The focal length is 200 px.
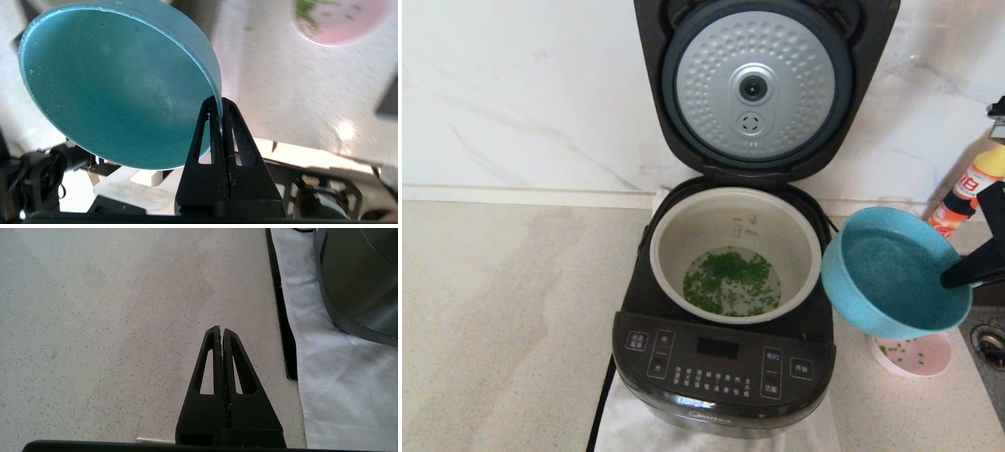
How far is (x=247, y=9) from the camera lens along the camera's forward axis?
333 millimetres

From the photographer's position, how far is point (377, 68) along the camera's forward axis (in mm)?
322

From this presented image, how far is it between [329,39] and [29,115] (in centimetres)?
91.2

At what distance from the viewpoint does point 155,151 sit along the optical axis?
0.15 meters

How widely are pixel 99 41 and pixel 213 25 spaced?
0.27m

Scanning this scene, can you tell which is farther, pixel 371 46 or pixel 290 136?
pixel 290 136

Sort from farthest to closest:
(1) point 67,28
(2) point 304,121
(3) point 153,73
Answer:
(2) point 304,121
(3) point 153,73
(1) point 67,28

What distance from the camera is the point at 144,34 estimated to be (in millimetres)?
137

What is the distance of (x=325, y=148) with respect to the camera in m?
0.43

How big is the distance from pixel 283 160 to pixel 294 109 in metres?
0.15

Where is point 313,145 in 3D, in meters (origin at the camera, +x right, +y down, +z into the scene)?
(0.246, 0.069, 0.433)

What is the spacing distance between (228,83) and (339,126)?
23.4 cm

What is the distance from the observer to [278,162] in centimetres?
49.9

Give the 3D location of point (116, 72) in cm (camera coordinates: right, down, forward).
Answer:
(-6.2, -3.0, 14.9)

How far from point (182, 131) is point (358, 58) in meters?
0.33

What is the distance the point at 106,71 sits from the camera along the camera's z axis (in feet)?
0.48

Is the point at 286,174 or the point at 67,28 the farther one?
the point at 286,174

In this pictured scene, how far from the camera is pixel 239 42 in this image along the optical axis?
1.195 feet

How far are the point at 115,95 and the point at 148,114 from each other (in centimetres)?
2.9

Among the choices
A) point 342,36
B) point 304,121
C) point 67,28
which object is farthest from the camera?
point 304,121

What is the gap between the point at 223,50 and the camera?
0.38 metres

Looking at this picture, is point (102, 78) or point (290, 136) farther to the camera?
point (290, 136)

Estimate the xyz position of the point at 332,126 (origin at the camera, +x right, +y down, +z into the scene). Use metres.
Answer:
(0.263, 0.026, 0.397)
